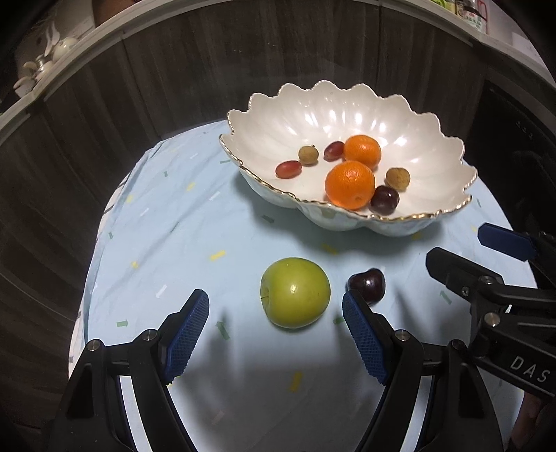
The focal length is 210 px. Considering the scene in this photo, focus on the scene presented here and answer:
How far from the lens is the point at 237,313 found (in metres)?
0.156

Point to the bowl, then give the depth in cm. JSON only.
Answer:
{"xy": [348, 111], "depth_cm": 28.0}

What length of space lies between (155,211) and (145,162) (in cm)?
13.6

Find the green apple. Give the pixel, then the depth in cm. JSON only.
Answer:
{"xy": [295, 293], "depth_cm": 12.3}

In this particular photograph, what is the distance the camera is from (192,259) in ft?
0.609

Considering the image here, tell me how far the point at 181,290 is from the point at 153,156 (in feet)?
0.859

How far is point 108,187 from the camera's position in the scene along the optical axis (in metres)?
0.573

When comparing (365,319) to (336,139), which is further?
(336,139)

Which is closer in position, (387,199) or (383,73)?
(387,199)

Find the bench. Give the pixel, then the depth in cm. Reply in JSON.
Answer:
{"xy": [167, 243], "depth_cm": 19.7}

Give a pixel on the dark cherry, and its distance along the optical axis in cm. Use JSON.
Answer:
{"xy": [367, 283], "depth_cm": 14.2}

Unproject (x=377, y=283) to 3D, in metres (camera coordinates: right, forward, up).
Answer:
(0.074, 0.141, -0.035)

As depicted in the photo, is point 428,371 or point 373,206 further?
point 373,206

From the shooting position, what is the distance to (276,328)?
0.485 feet

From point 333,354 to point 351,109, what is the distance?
0.328 m

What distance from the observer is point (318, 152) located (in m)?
0.235

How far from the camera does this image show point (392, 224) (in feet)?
0.418

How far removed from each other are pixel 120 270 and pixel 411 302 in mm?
279

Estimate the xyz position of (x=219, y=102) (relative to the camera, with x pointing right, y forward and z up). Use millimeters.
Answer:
(-136, 435, 326)

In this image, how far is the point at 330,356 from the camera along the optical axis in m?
0.132

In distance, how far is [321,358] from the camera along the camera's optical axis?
5.21 inches
